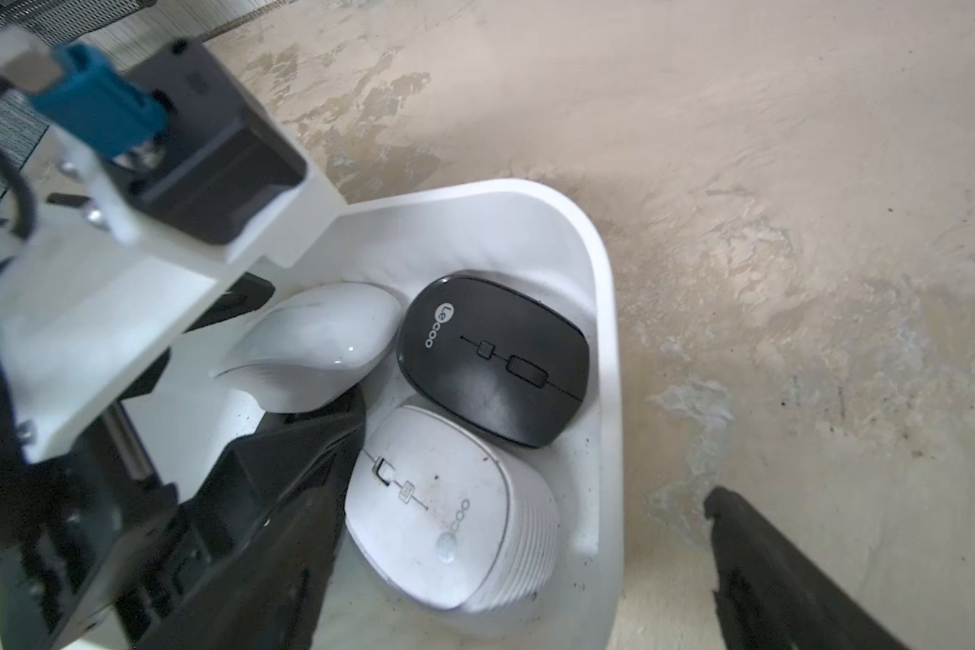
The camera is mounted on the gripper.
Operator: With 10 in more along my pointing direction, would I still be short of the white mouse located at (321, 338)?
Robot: nope
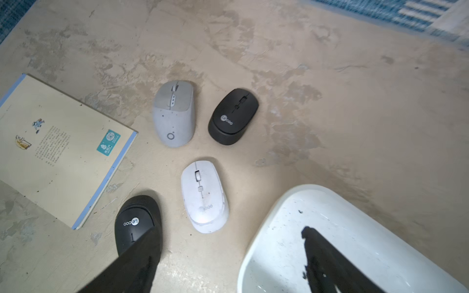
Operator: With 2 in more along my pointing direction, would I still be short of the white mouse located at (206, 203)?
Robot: yep
